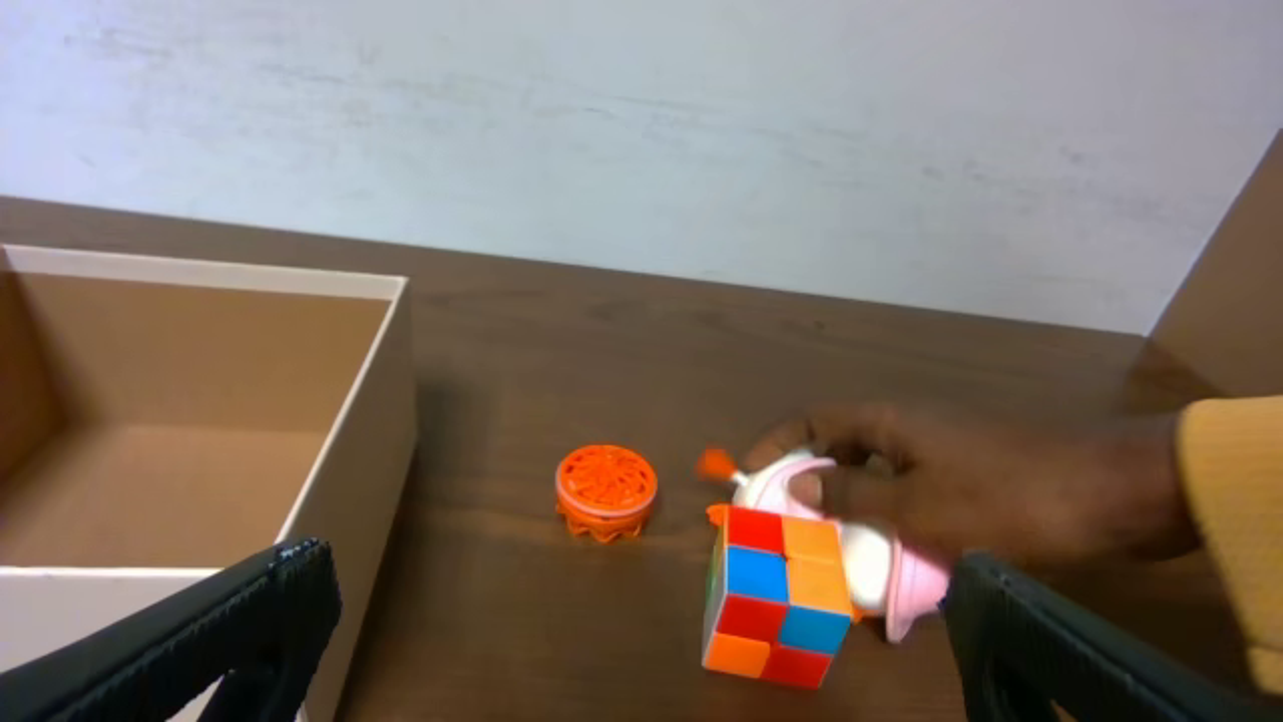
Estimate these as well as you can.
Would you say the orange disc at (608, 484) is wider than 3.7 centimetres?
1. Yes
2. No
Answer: 1. Yes
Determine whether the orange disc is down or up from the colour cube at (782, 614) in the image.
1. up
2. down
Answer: 1. up
